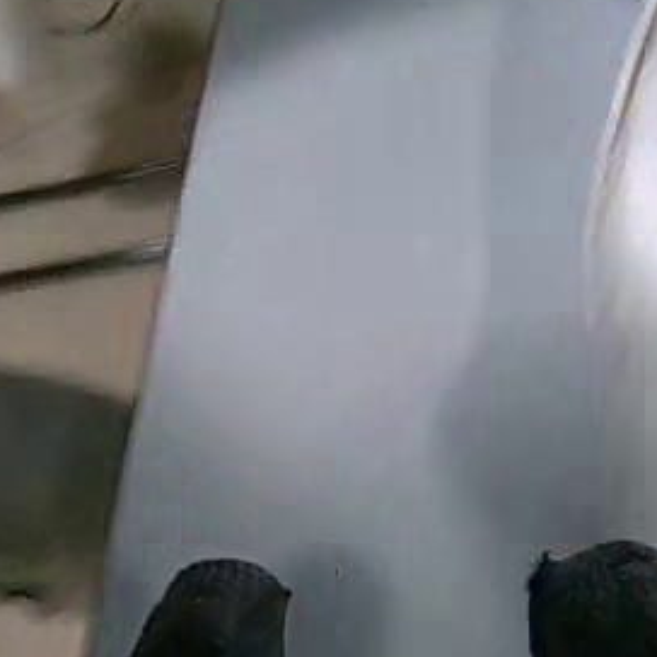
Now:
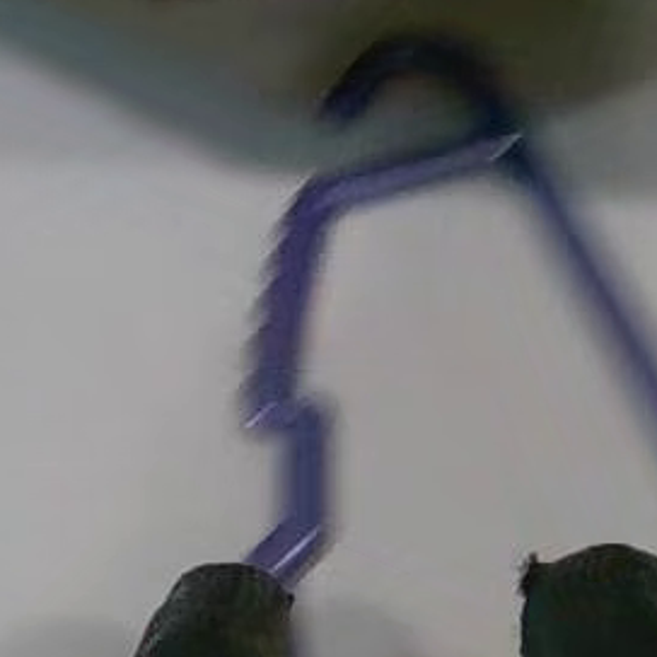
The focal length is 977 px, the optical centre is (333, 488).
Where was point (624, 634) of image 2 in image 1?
on the gripper
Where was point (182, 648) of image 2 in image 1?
on the gripper
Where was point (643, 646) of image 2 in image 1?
on the gripper
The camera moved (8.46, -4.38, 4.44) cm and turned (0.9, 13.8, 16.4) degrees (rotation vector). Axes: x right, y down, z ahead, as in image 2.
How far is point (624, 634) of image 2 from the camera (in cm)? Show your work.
Same point in image 1: it moves with the camera, so can't triangulate
Depth ~ 8.0 cm
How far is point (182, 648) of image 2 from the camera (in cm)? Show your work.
Same point in image 1: it moves with the camera, so can't triangulate
Depth ~ 8.1 cm
